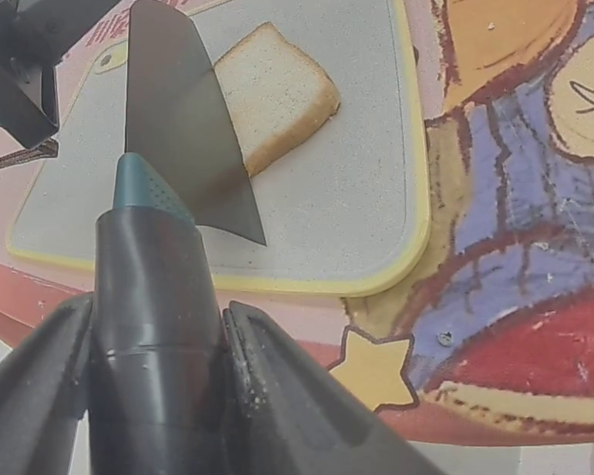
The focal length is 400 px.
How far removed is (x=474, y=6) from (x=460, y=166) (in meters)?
0.08

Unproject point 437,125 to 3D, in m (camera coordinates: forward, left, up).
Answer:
(0.149, -0.053, 0.038)

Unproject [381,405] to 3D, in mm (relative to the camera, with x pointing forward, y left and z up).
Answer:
(124, -26, -49)

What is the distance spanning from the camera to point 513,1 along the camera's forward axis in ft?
0.50

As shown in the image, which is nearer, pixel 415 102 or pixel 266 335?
pixel 266 335

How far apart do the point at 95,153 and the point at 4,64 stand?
116mm

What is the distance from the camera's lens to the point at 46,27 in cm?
13.2

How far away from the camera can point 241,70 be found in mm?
185

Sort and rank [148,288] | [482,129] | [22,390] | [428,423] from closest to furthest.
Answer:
[22,390]
[148,288]
[428,423]
[482,129]

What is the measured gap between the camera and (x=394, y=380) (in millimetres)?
125

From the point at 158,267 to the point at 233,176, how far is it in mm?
80

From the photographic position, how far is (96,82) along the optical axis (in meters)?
0.27

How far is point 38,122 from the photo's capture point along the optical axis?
0.14 m

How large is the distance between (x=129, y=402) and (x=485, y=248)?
107mm

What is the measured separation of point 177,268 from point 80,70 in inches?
12.17

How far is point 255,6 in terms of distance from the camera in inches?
8.74

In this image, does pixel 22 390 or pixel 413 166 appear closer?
pixel 22 390

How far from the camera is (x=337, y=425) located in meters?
0.06

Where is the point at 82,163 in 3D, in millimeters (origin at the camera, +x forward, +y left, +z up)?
(230, 136, 42)

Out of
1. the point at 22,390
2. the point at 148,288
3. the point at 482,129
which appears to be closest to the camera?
the point at 22,390

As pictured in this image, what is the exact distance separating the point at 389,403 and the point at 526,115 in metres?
0.10

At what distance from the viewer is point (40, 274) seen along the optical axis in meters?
0.20

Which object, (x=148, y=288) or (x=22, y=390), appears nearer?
(x=22, y=390)
